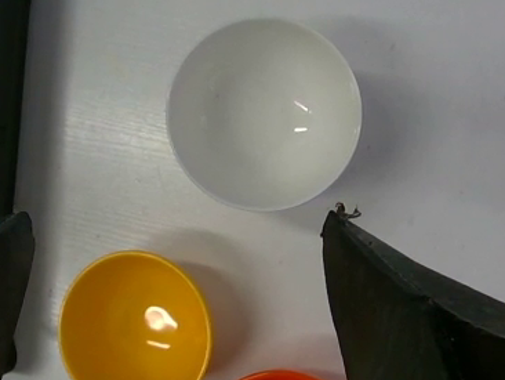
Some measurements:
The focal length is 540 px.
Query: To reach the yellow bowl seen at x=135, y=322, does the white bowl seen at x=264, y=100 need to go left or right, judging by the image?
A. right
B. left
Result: B
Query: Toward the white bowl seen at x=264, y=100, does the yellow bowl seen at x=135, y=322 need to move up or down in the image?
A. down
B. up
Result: B
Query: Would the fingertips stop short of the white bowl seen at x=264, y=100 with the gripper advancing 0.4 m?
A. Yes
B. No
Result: B
